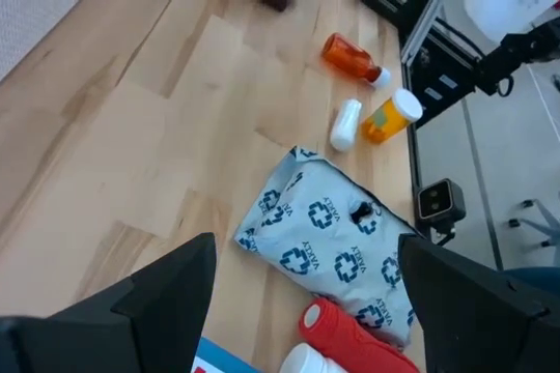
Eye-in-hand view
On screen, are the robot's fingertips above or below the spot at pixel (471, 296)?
In the photo, the robot's fingertips are above the spot at pixel (471, 296).
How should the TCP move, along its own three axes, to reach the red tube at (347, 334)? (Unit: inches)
Move 1.8 in right, 5.7 in down and 4.6 in forward.
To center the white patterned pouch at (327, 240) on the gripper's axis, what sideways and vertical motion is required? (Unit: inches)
You'd move 1.3 in right and 3.5 in down.
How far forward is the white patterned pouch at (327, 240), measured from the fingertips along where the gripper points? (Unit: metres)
0.171 m from the fingertips.
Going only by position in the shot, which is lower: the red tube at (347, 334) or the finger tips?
In the shot, the red tube at (347, 334) appears lower than the finger tips.
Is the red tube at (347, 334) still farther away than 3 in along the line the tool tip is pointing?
Yes
